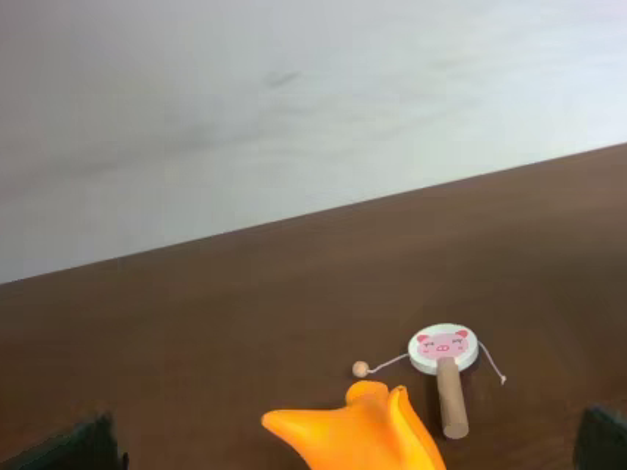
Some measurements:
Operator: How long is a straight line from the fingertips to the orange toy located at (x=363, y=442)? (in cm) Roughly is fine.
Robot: Around 14 cm, I'd say.
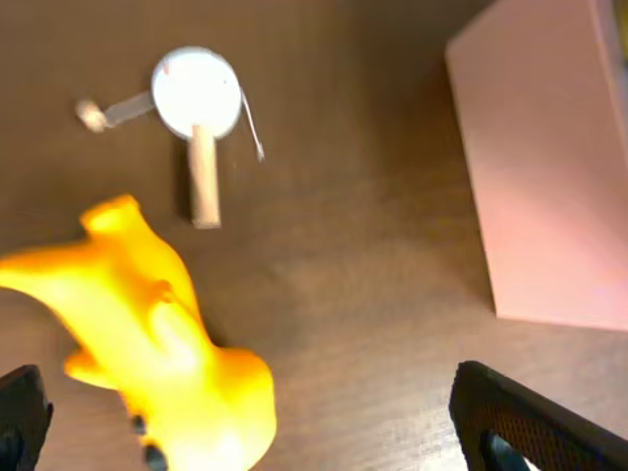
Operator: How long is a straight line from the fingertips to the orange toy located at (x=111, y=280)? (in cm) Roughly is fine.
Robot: Around 11 cm, I'd say.
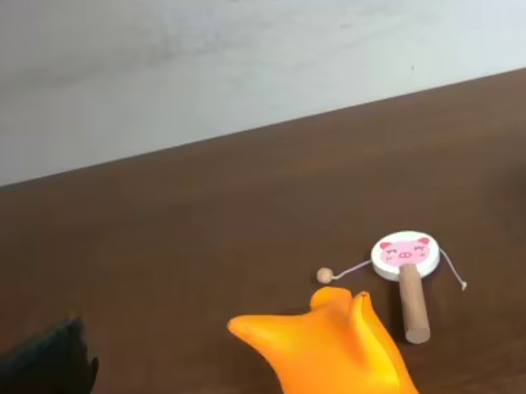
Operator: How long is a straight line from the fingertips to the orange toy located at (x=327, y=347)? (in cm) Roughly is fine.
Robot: Around 14 cm, I'd say.
